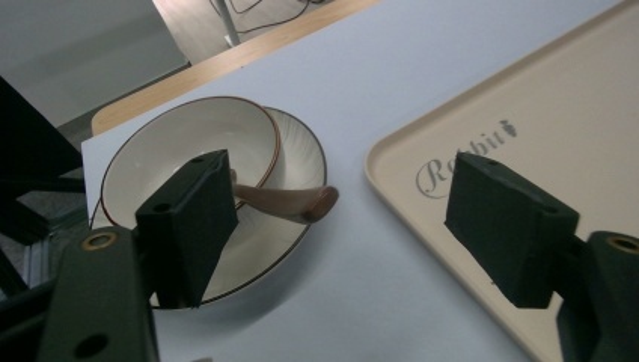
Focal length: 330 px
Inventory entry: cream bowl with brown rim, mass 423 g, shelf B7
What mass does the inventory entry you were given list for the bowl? 423 g
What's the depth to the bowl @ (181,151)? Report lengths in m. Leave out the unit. 0.248
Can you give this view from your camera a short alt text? Bowl, plate and tray on a table
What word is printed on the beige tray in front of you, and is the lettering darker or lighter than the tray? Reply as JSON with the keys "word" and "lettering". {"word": "Rabbit", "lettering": "darker"}
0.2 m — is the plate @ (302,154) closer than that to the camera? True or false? false
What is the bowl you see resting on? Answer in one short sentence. The bowl is resting on a plate.
